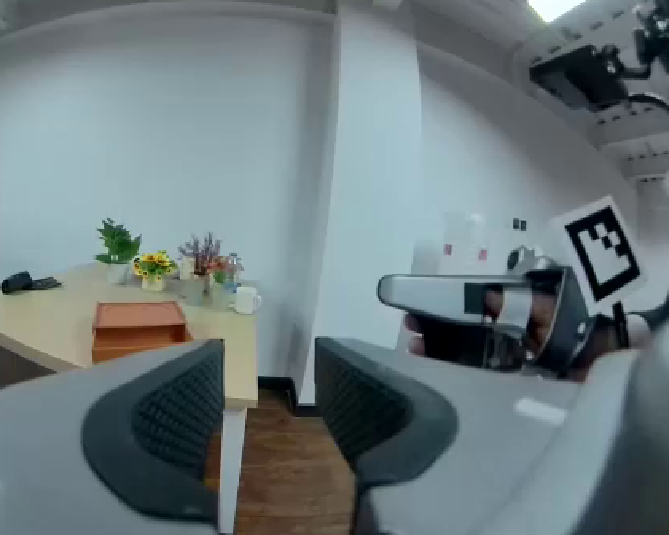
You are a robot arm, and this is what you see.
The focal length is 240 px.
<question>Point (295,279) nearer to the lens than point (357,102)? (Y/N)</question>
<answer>N</answer>
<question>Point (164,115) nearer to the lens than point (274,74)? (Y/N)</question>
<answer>Y</answer>
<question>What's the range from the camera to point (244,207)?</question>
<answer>Roughly 130.1 cm from the viewpoint.</answer>
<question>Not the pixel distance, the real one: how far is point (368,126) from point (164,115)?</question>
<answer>That's roughly 123.2 cm.</answer>
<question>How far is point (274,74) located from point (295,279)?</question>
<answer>I get 133.0 cm.</answer>
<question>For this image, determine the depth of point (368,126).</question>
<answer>It's 119.1 cm away.</answer>
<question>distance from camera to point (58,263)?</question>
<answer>Somewhere near 94.9 cm.</answer>
